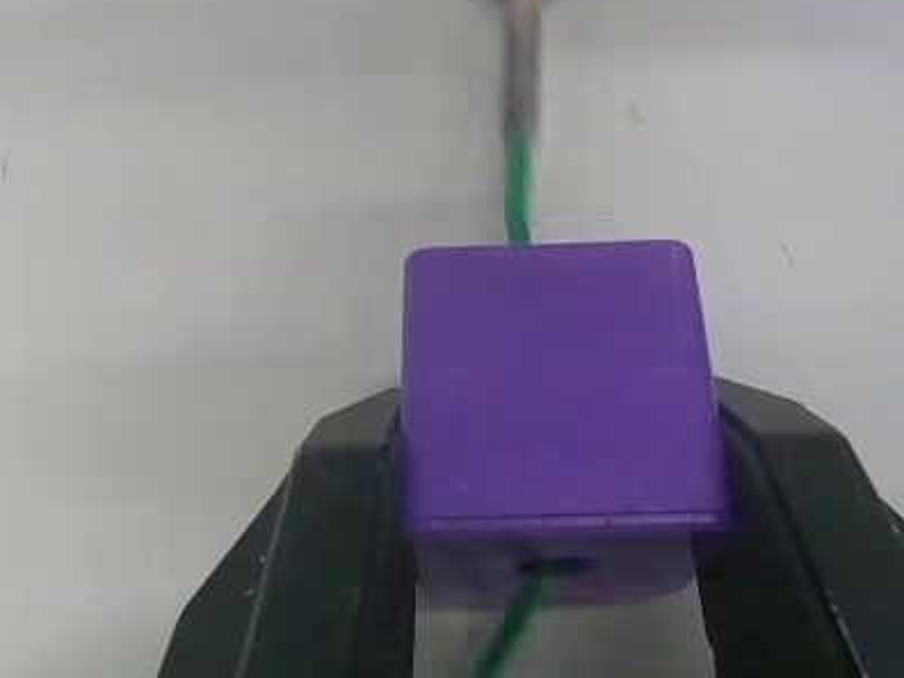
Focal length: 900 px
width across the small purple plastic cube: 2.8 centimetres
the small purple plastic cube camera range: 8.1 centimetres
